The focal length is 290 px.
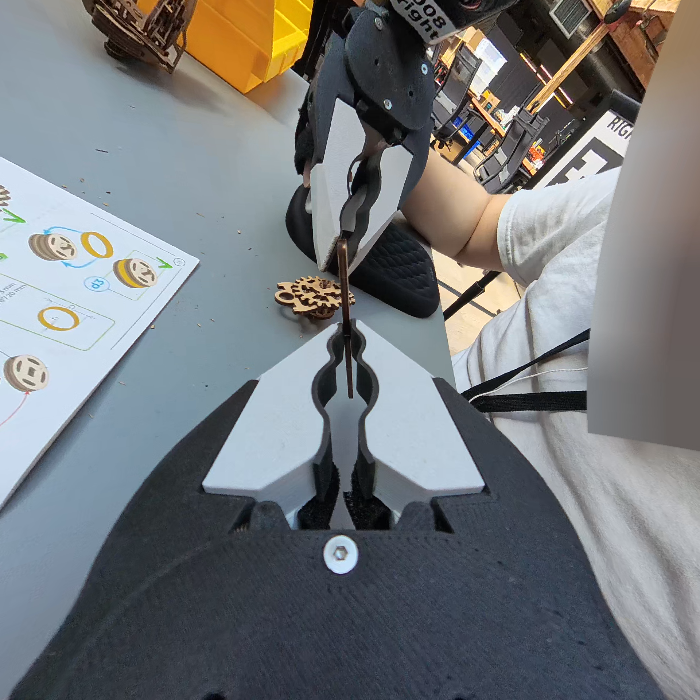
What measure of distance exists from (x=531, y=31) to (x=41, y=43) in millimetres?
7620

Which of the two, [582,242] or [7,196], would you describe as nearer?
[7,196]

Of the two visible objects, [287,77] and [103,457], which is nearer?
[103,457]

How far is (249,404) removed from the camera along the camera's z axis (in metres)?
0.086

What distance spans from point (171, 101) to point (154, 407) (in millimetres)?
292

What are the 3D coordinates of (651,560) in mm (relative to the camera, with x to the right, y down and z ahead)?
(201, 140, 196)

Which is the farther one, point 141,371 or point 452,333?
point 452,333

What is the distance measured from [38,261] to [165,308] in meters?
0.056

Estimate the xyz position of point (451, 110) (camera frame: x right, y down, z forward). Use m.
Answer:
(1.085, -2.548, 3.127)

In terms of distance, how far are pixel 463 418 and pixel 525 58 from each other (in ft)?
24.045

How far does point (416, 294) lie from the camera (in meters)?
0.295

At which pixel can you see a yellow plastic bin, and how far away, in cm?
(242, 42), 31.0 cm

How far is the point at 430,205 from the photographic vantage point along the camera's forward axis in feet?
1.205

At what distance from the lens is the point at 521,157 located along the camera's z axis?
2136 mm

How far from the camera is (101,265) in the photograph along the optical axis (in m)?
0.158

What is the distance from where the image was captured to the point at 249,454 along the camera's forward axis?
72 mm

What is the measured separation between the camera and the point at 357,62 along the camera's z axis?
0.583 feet

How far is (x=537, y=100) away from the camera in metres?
4.797
